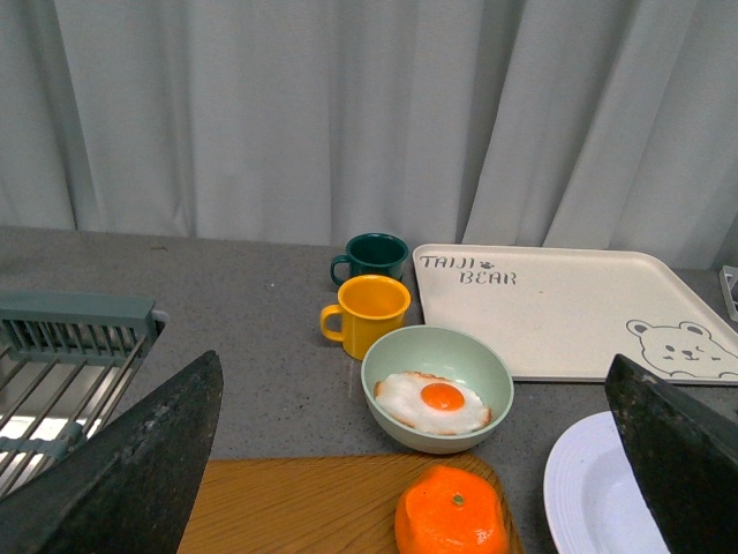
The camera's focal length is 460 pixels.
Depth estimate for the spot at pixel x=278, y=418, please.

It's about 16.7 inches away.

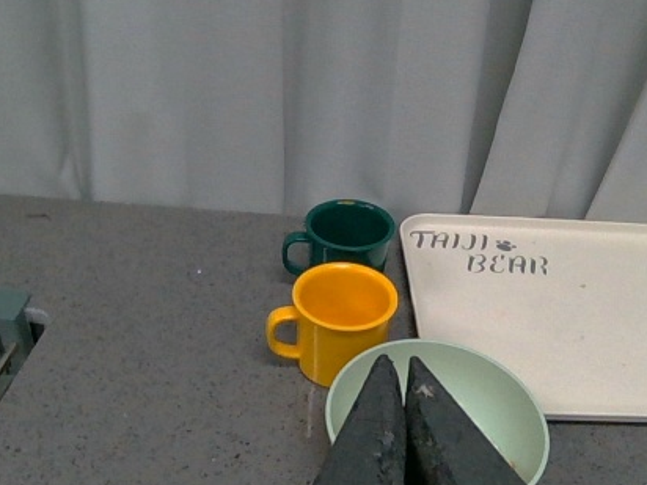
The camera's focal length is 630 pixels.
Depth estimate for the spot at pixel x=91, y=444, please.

It's about 16.1 inches away.

